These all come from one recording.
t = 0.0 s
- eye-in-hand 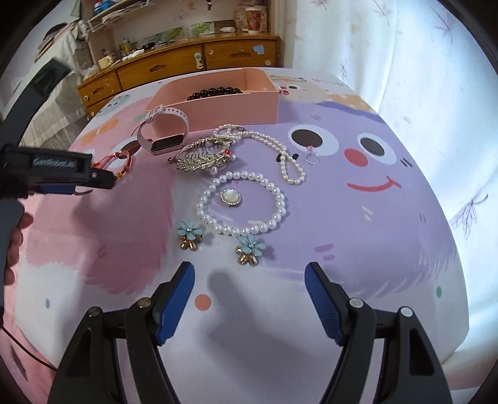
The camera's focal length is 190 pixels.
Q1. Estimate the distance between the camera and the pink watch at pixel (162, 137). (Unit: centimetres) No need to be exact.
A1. 23 centimetres.

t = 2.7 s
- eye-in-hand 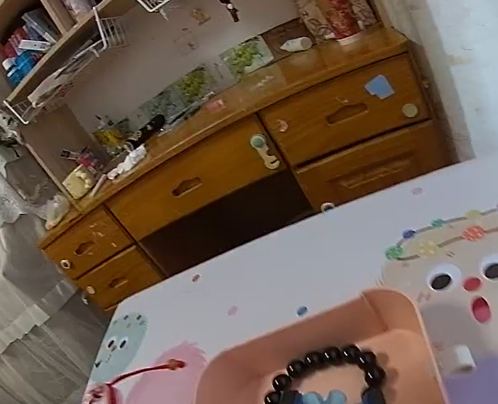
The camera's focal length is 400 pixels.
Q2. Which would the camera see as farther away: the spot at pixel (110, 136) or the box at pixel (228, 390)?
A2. The spot at pixel (110, 136).

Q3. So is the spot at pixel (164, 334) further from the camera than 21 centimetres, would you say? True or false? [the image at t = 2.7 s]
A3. True.

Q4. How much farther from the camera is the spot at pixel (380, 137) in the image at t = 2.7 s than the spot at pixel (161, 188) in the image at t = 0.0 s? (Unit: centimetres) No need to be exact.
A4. 64 centimetres.

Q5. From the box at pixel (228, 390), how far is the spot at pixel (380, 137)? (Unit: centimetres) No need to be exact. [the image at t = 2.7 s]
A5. 68 centimetres.

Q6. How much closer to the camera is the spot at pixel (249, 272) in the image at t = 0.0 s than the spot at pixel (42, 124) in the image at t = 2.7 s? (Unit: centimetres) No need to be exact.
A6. 118 centimetres.

